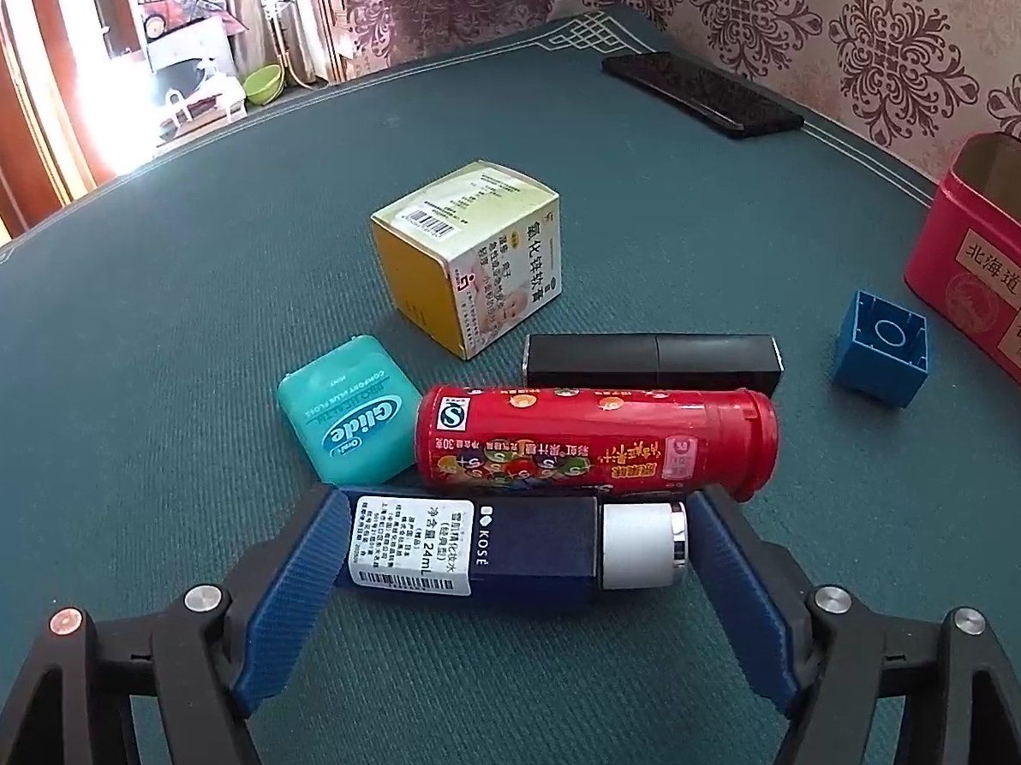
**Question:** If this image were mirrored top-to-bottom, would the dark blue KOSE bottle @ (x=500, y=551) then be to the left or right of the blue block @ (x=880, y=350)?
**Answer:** left

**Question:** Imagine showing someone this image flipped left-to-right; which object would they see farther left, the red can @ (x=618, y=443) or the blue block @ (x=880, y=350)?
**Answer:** the blue block

